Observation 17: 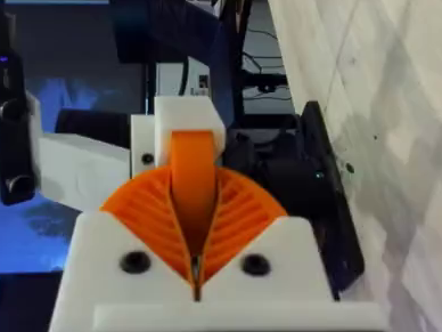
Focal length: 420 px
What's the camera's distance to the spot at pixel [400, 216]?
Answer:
approximately 32 cm
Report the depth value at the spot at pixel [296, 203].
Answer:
approximately 42 cm
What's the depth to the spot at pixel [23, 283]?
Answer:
approximately 199 cm
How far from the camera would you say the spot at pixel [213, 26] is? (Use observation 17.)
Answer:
approximately 94 cm
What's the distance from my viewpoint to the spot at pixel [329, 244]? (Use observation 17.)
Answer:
approximately 43 cm
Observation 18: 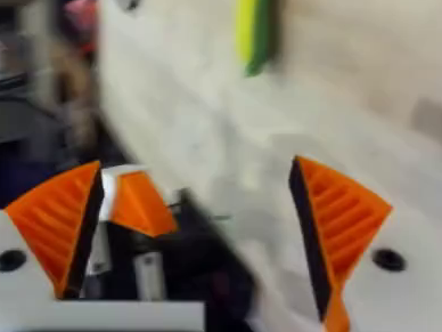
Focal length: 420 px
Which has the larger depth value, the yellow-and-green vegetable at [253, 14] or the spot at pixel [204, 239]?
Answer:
the spot at pixel [204, 239]
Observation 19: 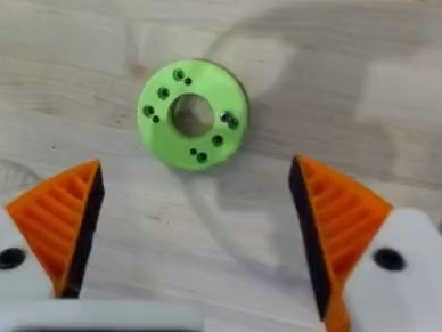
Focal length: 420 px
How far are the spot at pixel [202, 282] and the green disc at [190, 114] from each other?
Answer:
approximately 15 cm
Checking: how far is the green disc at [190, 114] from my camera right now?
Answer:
approximately 35 cm
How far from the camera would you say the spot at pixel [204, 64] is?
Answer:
approximately 32 cm
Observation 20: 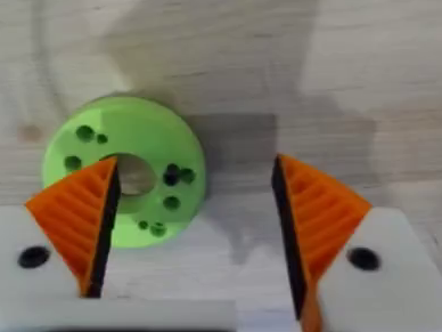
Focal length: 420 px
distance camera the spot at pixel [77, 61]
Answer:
approximately 21 cm
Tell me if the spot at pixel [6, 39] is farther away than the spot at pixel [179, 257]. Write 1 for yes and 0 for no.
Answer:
0
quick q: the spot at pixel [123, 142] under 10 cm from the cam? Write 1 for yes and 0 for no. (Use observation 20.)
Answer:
0
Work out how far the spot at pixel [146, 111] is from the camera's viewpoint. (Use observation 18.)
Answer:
approximately 71 cm
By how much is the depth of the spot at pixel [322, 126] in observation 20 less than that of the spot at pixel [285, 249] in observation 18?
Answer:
20 cm
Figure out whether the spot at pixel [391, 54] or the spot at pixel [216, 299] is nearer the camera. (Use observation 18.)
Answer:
the spot at pixel [391, 54]
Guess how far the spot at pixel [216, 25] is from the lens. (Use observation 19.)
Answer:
approximately 33 cm
